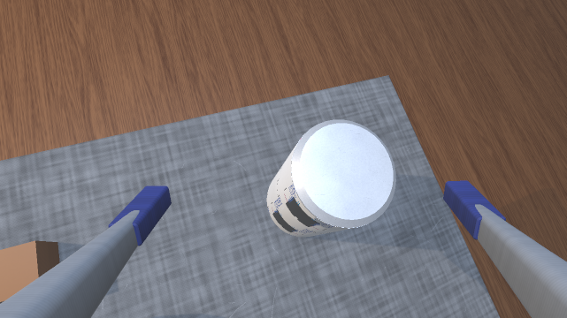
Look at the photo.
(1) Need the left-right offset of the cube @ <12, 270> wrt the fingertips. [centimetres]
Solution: 18.8cm left
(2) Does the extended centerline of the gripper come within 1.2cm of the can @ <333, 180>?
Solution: no
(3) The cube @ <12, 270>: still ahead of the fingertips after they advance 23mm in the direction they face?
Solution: yes
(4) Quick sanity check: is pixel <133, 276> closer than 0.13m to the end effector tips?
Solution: no
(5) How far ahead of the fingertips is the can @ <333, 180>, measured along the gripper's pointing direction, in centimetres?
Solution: 5.3cm
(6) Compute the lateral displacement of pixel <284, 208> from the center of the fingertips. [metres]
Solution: 0.016m left
